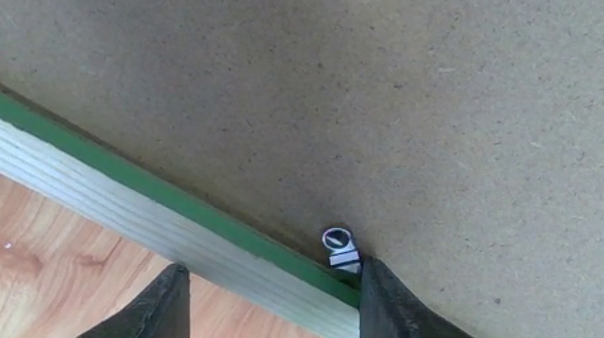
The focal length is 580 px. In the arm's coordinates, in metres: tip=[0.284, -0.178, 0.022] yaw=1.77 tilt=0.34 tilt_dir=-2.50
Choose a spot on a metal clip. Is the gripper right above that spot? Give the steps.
Metal clip: pixel (339, 241)
Where the gripper would land: (275, 271)
Error right in the picture ~ 0.015 m
Error up in the picture ~ 0.010 m
Picture right, in the arm's axes = (cos(yaw), sin(yaw)) = (cos(1.77), sin(1.77)) = (-0.198, 0.980)
Picture up, in the arm's axes = (-sin(yaw), cos(yaw)) = (-0.980, -0.198)
Move = error right * picture right + error up * picture up = 0.015 * (-0.198, 0.980) + 0.010 * (-0.980, -0.198) = (-0.013, 0.013) m
New position = tip + move = (0.284, -0.178) + (-0.013, 0.013) = (0.271, -0.165) m
Distance to move = sqrt((-0.013)**2 + 0.013**2) = 0.018 m
Lined up (within 0.02 m)? 0.018 < 0.02, so yes
